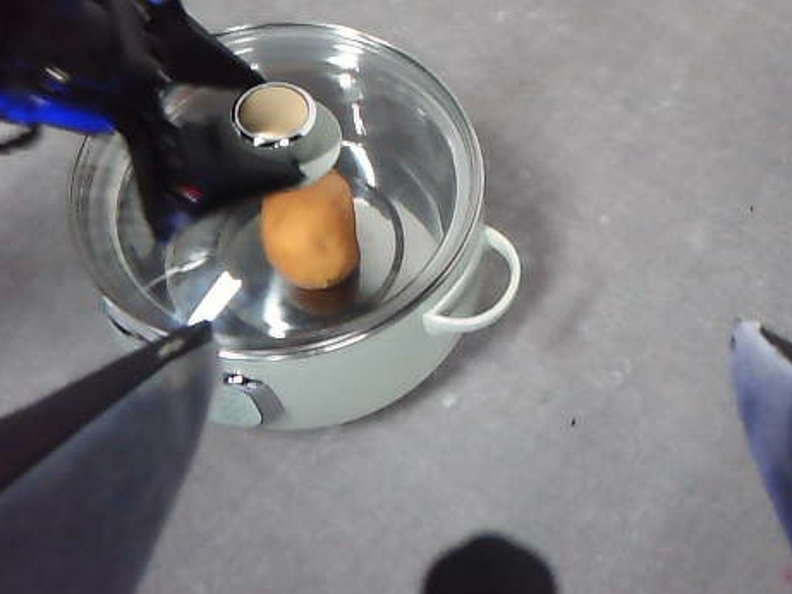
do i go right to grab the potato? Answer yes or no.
no
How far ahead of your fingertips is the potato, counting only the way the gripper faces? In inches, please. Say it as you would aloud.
thirteen inches
